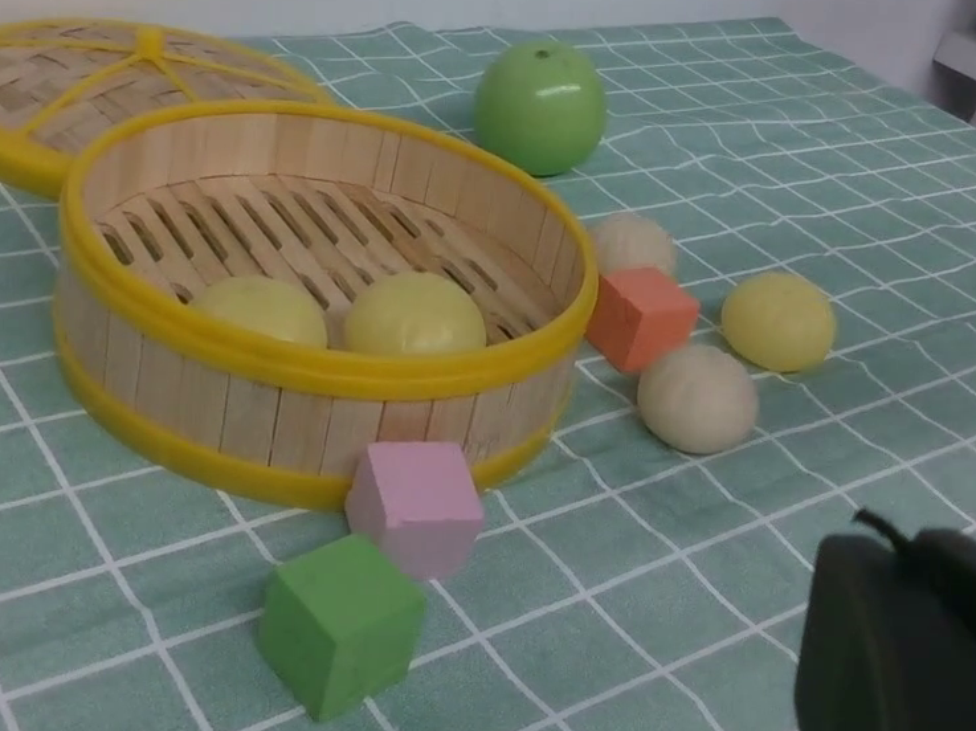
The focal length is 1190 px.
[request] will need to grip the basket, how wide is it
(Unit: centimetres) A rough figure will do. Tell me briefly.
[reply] 19 centimeters, roughly.
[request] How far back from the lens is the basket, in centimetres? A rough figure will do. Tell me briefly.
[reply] Close to 39 centimeters.
